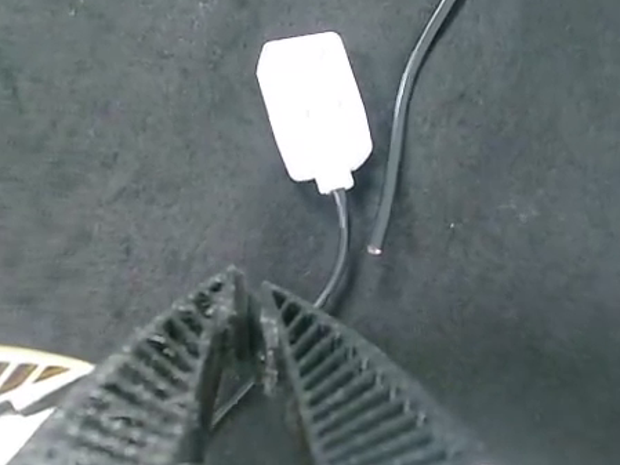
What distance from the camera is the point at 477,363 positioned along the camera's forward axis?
0.716 ft

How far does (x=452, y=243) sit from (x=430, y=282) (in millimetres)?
16

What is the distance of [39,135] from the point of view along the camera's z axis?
0.738ft

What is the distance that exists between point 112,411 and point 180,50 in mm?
166

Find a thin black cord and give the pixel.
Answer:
[341,235]

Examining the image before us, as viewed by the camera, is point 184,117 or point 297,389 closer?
point 297,389

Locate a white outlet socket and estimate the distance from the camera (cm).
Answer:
(314, 106), 20.3 cm

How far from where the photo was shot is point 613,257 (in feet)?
0.72

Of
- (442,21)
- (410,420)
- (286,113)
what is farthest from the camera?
(442,21)

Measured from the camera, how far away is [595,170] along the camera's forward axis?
0.22m

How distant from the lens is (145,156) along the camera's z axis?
0.735ft

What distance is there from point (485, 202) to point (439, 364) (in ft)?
0.19

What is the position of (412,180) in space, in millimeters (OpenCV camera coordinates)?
(36, -19, 223)

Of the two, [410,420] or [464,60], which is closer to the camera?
[410,420]

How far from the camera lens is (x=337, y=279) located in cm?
21.8

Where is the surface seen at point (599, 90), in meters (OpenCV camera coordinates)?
(0.103, -0.051, 0.226)

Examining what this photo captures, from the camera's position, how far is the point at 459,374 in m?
0.22

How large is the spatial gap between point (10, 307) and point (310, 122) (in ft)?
0.41

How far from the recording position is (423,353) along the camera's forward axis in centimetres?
21.8
